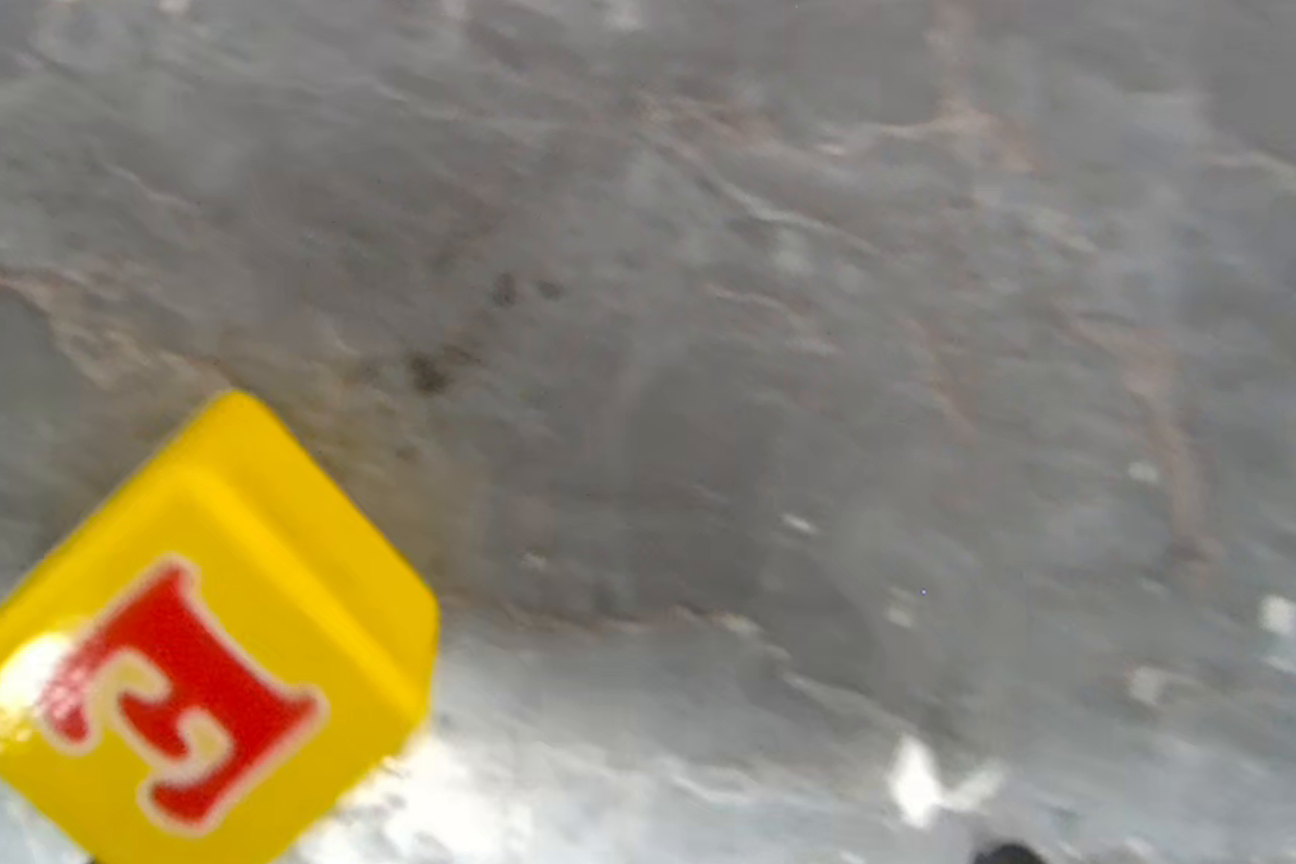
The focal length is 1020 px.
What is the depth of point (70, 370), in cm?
9.4
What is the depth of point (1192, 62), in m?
0.10
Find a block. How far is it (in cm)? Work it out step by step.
Position in the image: (199, 673)
Opposite edges: (73, 532), (328, 810)
Apparent span = √((328 - 73)² + (810 - 532)²) = 377 px
Physical span ≈ 2.9 cm
Distance from the camera = focal length · physical span / apparent span = 1020 · 2.9 / 377 = 7.8 cm
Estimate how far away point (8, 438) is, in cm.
9.5
